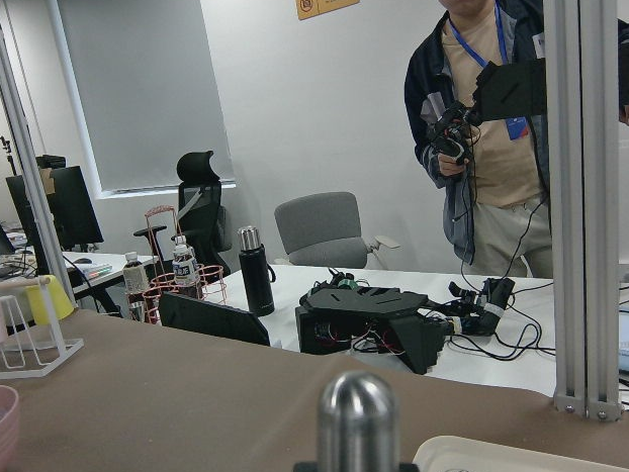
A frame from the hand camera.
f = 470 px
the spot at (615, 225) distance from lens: 18.7 in
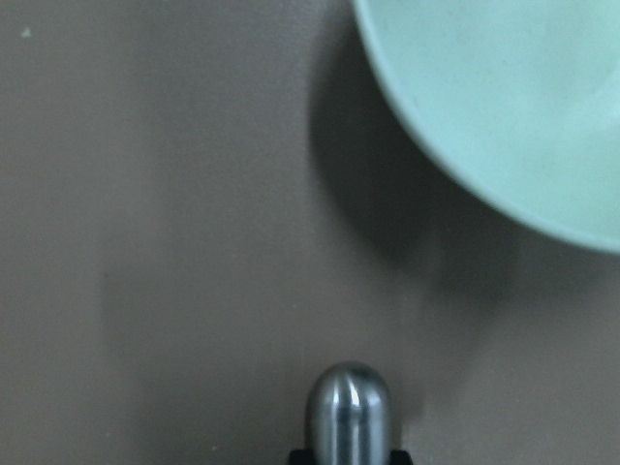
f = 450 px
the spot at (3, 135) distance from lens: 5.9 in
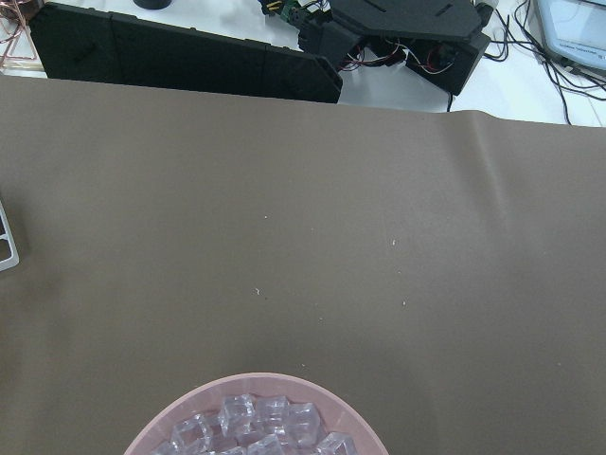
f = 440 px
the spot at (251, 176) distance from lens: 19.9 in
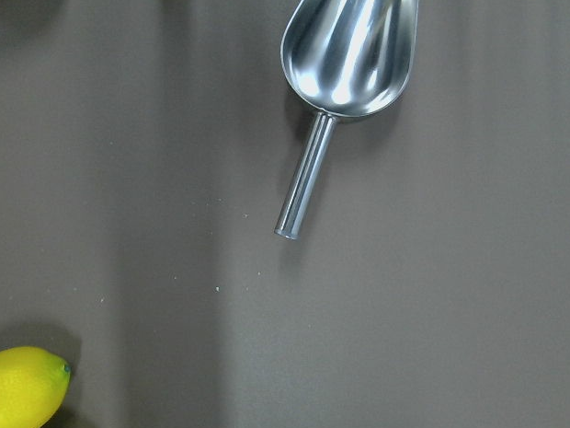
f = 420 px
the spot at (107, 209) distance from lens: 14.2 in
